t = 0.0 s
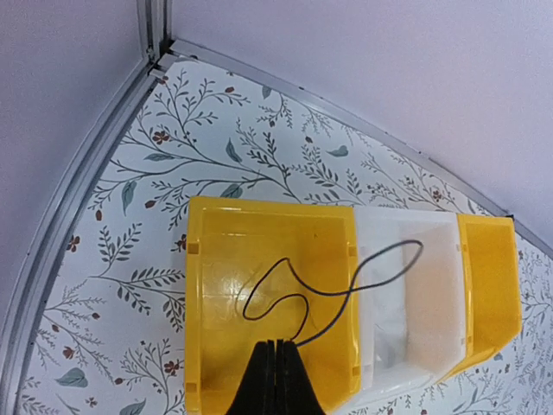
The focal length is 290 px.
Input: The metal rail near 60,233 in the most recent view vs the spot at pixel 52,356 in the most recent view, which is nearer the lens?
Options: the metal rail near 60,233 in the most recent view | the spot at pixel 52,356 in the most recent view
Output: the spot at pixel 52,356 in the most recent view
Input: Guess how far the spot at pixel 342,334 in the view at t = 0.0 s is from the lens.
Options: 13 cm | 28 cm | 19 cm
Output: 19 cm
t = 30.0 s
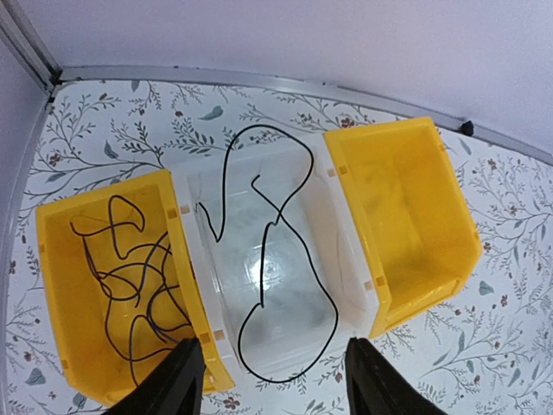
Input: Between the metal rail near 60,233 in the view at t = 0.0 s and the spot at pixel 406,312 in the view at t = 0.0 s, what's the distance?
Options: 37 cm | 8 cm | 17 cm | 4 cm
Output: 37 cm
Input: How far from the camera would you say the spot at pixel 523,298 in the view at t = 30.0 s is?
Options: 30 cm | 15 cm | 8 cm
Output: 30 cm
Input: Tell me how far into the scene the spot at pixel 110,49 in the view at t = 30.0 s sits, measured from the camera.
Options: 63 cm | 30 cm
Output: 30 cm
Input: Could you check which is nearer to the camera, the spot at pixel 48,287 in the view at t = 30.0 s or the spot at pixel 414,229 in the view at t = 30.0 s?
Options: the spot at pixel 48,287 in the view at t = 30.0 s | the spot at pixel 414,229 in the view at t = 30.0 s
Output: the spot at pixel 48,287 in the view at t = 30.0 s
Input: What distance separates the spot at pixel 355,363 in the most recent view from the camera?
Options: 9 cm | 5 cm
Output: 9 cm
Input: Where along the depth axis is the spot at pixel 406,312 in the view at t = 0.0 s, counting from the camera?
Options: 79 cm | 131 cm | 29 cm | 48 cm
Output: 29 cm
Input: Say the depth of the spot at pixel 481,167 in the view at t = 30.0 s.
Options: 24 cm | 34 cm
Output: 34 cm
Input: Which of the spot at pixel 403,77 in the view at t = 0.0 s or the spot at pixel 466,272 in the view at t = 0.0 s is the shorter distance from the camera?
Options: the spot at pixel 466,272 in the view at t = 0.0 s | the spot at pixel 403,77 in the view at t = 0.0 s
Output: the spot at pixel 466,272 in the view at t = 0.0 s
